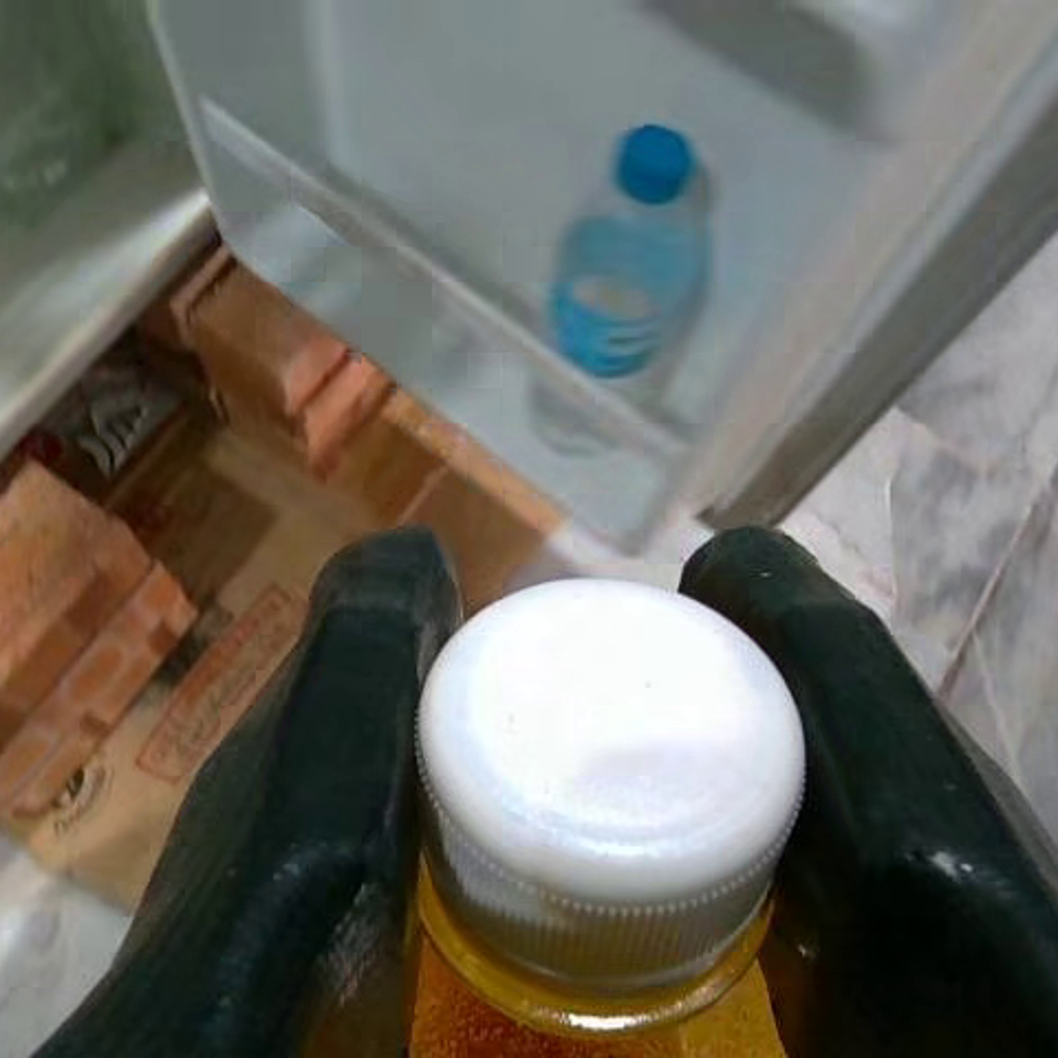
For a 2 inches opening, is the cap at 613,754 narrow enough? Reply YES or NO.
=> YES
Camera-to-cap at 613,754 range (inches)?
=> 2.5 inches
